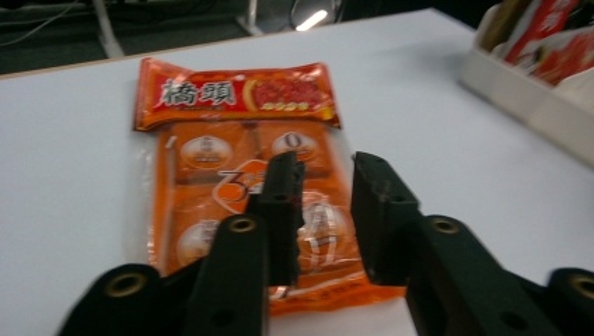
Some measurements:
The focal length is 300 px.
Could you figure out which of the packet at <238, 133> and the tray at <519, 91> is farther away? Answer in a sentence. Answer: It's the tray.
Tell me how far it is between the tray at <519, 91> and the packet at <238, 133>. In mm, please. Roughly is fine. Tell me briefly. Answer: ~328mm
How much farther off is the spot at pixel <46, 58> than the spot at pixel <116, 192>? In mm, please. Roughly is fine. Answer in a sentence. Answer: The spot at pixel <46, 58> is 1102mm farther back.
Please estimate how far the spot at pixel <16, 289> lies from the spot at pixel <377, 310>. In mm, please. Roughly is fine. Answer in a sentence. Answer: I'd say 203mm.
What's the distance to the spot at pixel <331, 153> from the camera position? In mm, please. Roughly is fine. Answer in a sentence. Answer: It's 254mm away.
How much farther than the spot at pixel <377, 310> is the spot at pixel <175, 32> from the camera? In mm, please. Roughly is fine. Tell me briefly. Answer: 1459mm more distance.
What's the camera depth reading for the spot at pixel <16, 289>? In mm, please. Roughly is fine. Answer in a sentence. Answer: The depth is 162mm.
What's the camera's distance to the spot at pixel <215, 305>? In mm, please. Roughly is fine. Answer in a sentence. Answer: I'd say 50mm.
